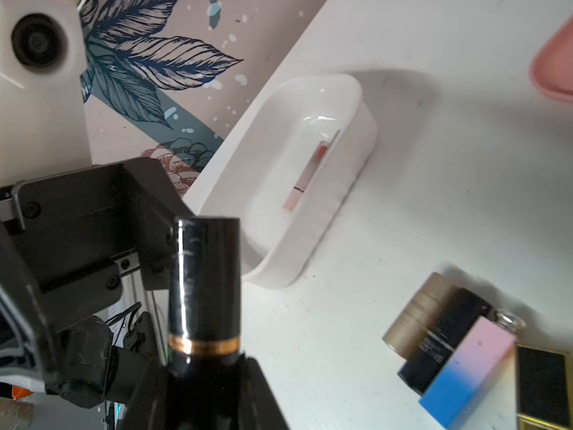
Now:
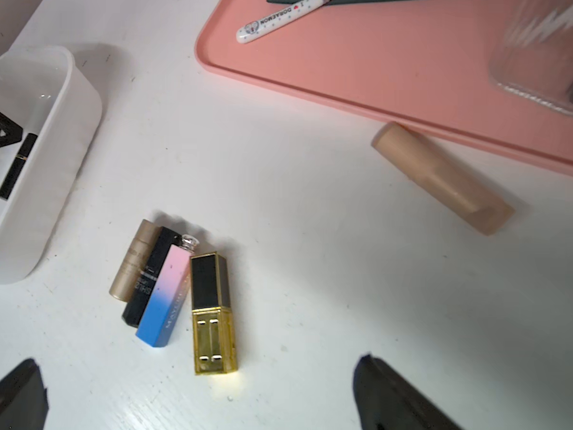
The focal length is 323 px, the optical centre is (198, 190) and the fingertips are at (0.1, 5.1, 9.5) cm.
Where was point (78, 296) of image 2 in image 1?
[334, 324]
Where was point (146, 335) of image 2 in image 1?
[435, 410]
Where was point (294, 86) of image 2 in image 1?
out of view
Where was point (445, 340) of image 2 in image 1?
out of view
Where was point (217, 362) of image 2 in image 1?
out of view
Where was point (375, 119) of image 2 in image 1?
out of view
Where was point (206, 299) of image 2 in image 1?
[545, 411]
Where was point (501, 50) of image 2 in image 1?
out of view
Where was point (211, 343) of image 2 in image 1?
out of view
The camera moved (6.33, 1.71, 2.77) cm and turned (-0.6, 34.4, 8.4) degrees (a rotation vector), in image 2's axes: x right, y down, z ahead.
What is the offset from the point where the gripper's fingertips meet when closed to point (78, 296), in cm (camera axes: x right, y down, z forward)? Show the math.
Match in image 1: (334, 324)
Lens distortion: small
Corrected for the turn = (334, 324) rotated by (0.6, -34.4, -8.4) degrees = (149, 304)
Shift in x = 149 - 78 = 71 px
Pixels from centre = 149 - 198 = -49 px
Depth = (focal length * move right - pixels from centre * move ahead) / shift = (323 * 6.33 - (-49) * 2.77) / 71 = (2044.59 - (-135.73)) / 71 = 2180.32 / 71 = 30.7 cm
Right of the camera: about -11.5 cm
Down from the camera: about 9.5 cm
From the fingertips = (right, down, depth) - fingertips = (-11.5, 9.5, 30.7) - (0.1, 5.1, 9.5) = (-11.6, 4.4, 21.2) cm
Between the fingers? no
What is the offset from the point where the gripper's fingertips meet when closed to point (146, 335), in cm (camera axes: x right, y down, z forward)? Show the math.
Match in image 1: (435, 410)
Lens distortion: small
Corrected for the turn = (435, 410) rotated by (0.6, -34.4, -8.4) degrees = (230, 343)
Shift in x = 230 - 146 = 84 px
Pixels from centre = 230 - 198 = 32 px
Depth = (focal length * move right - pixels from centre * move ahead) / shift = (323 * 6.33 - 32 * 2.77) / 84 = (2044.59 - 88.64) / 84 = 1955.95 / 84 = 23.3 cm
Right of the camera: about -3.8 cm
Down from the camera: about 9.7 cm
From the fingertips = (right, down, depth) - fingertips = (-3.8, 9.7, 23.3) - (0.1, 5.1, 9.5) = (-3.9, 4.6, 13.8) cm
Between the fingers? no
